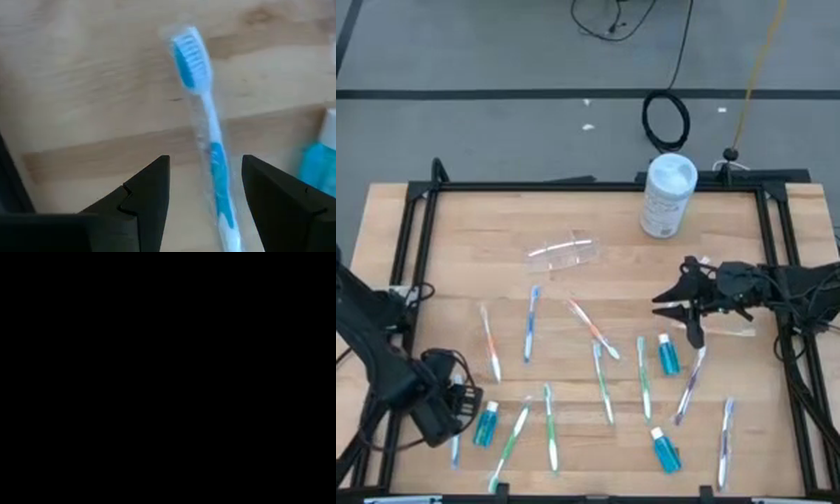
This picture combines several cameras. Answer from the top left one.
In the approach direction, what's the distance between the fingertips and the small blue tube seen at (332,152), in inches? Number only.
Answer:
1.0
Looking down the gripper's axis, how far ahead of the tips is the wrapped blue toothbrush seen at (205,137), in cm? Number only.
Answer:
3.9
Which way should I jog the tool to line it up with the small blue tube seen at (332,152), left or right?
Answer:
right
